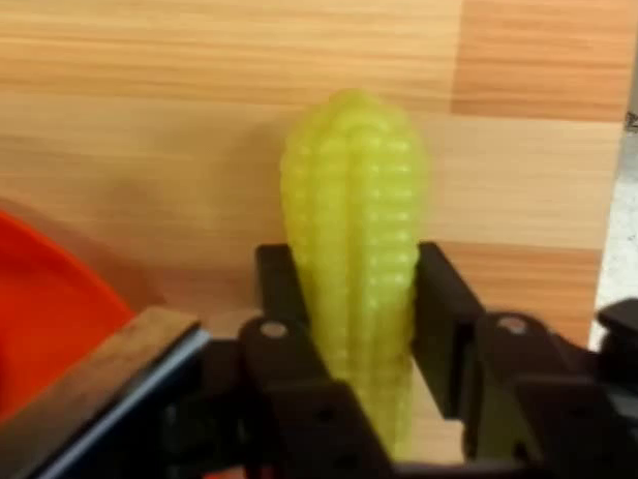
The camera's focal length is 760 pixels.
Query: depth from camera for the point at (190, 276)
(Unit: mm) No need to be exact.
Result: 195 mm.
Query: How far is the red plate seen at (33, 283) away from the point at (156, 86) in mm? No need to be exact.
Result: 58 mm.
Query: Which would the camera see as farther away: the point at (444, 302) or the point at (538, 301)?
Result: The point at (538, 301).
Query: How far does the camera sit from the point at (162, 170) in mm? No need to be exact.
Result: 188 mm.
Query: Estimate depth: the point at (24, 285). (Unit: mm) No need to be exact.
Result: 184 mm.
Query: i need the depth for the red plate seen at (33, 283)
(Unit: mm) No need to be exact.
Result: 184 mm.
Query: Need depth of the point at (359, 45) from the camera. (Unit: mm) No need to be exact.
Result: 185 mm.
